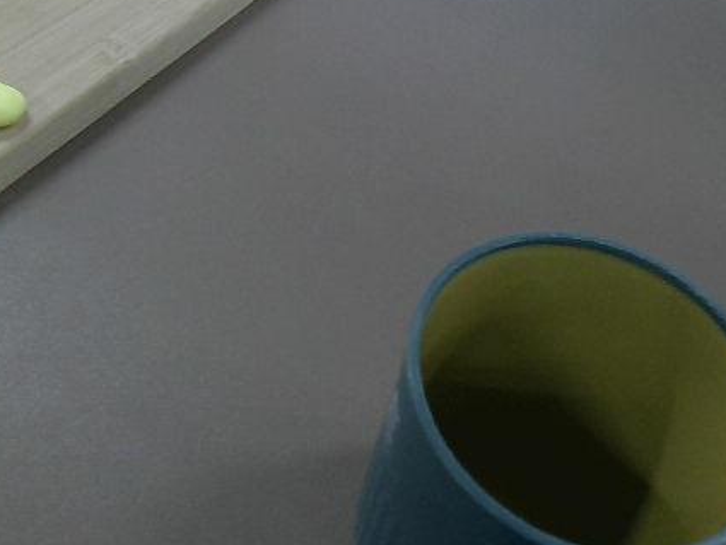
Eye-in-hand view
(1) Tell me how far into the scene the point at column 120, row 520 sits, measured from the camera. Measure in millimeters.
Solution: 229mm.
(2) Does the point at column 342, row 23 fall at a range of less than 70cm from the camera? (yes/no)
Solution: Yes.
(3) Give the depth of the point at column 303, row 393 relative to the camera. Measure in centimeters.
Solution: 26.7cm.
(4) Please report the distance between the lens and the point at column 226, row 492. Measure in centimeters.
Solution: 24.0cm.
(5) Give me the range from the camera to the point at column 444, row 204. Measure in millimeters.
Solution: 339mm.
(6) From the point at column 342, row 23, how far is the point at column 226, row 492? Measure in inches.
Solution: 10.4in.
